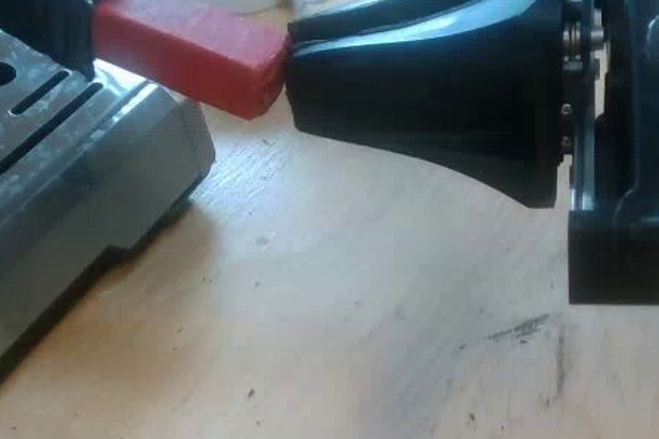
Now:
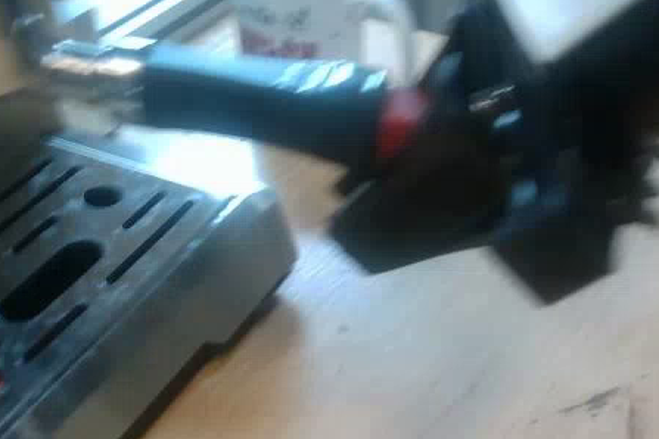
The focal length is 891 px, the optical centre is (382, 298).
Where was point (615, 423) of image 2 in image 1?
[544, 351]
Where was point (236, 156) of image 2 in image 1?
hidden
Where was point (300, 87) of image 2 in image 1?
moved
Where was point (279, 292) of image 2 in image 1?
[192, 197]
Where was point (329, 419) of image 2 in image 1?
[244, 337]
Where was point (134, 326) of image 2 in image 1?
[26, 225]
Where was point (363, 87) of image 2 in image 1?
moved
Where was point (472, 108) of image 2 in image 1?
moved
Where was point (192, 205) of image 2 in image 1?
[96, 90]
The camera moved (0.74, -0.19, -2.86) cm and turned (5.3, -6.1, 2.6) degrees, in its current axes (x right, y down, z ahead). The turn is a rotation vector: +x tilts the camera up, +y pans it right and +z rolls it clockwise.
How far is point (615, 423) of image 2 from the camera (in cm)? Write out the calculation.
In image 1: (544, 351)
Lens distortion: small
Corrected for the turn = (544, 351) rotated by (-5.3, 6.1, -2.6) degrees = (651, 427)
Parallax in x = 651 - 615 = 36 px
Pixels from centre = 651 - 382 = 269 px
Depth = (focal length * move right - pixels from centre * move ahead) / parallax = (891 * 0.74 - 269 * (-2.86)) / 36 = (659.34 - (-769.34)) / 36 = 1428.68 / 36 = 39.7 cm
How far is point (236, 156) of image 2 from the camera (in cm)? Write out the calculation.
In image 1: hidden, so can't triangulate
Estimated depth ~ 54.1 cm
